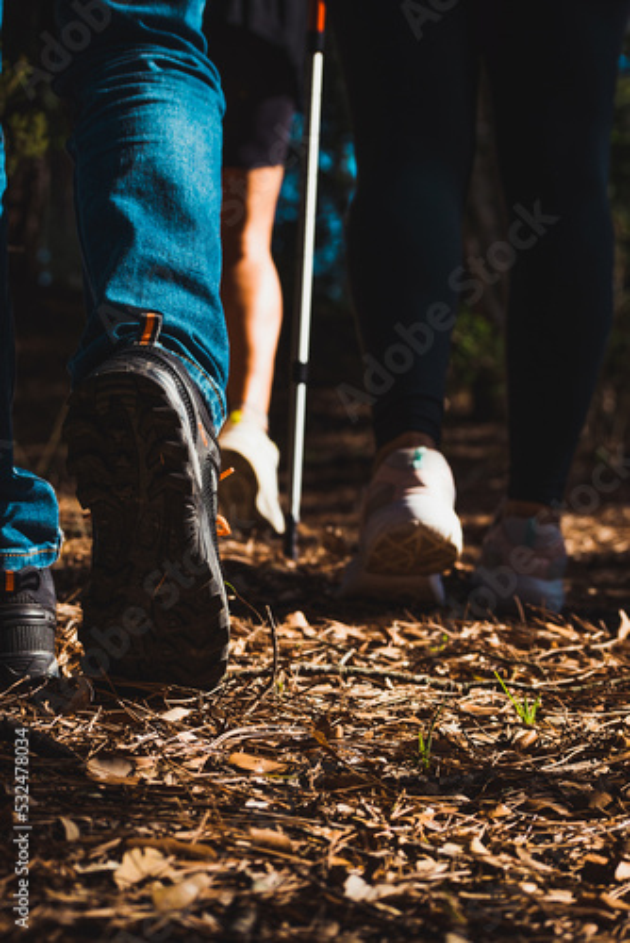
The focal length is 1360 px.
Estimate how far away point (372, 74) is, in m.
1.432
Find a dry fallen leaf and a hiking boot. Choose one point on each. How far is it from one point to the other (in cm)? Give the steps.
Dry fallen leaf: pixel (255, 762), depth ≈ 100.5 cm
Hiking boot: pixel (148, 523), depth ≈ 103.6 cm
Offset in the image plane ≈ 19.5 cm
Depth offset = 103.6 - 100.5 = 3.1 cm
Total distance = √(offset in the image plane² + depth offset²) = √(19.5² + 3.1²) = 19.7 cm
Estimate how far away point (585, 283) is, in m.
1.462
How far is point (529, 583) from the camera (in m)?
1.472
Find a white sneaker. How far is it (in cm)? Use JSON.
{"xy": [406, 529], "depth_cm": 129.6}
